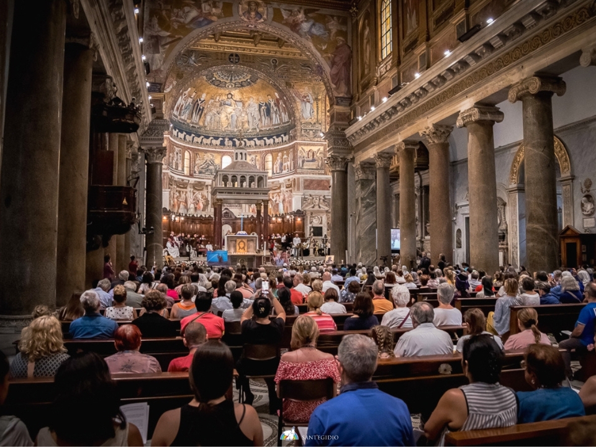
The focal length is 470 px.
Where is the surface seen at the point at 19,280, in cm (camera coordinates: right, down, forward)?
(-378, 77, 644)

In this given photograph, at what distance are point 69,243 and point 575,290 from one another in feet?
28.4

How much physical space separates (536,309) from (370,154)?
14987 mm

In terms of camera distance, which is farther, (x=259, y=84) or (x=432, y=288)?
(x=259, y=84)

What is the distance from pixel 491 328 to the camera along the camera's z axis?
7002mm

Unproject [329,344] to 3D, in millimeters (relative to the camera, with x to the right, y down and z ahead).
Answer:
(324, 1244, 4806)

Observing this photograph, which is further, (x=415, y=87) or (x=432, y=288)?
(x=415, y=87)

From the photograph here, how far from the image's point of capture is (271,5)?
21926 millimetres

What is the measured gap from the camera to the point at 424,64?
52.8 ft

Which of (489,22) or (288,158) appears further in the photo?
(288,158)

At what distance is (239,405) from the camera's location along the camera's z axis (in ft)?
7.33

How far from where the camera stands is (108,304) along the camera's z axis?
24.3ft

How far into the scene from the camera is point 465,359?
2.57 meters

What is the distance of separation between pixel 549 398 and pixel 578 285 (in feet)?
20.2

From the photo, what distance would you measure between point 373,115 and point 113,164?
11.1 metres

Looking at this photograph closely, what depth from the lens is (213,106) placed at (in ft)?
125

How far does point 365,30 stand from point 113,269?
52.0 feet

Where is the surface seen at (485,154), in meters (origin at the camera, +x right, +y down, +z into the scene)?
(5.43, -2.01, 13.43)

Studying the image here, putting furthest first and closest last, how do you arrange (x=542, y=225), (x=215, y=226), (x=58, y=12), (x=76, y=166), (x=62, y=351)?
(x=215, y=226) > (x=542, y=225) > (x=76, y=166) > (x=58, y=12) > (x=62, y=351)

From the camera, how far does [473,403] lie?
2.38 metres

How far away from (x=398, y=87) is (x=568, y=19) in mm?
7811

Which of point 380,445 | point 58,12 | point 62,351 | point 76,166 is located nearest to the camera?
point 380,445

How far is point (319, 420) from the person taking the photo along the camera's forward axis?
2.18 meters
